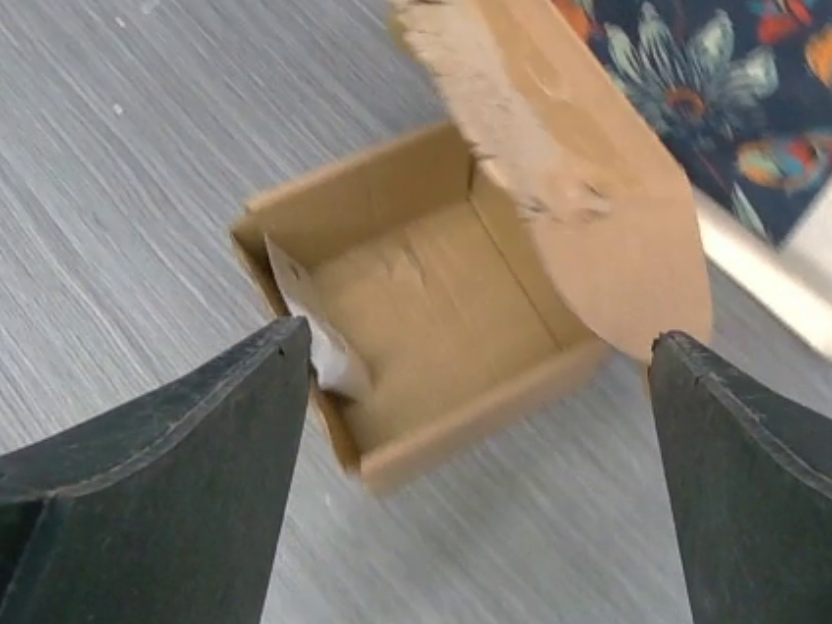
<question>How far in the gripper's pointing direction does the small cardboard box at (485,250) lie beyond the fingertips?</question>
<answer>14.8 cm in the pointing direction.</answer>
